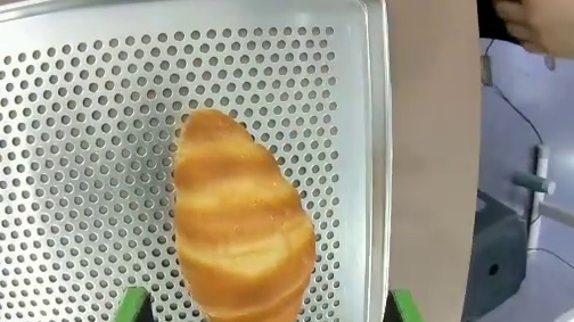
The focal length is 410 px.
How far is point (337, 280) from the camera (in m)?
0.25
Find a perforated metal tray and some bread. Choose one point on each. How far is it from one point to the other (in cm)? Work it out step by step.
Perforated metal tray: pixel (44, 106), depth ~ 18.4 cm
Bread: pixel (245, 231), depth ~ 17.8 cm
Gap across the image ~ 11.8 cm
Depth gap = 18.4 - 17.8 = 0.6 cm
Total distance = sqrt(gap across the image**2 + depth gap**2) = sqrt(11.8**2 + 0.6**2) = 11.8 cm
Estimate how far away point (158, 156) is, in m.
0.20
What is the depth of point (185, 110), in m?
0.20
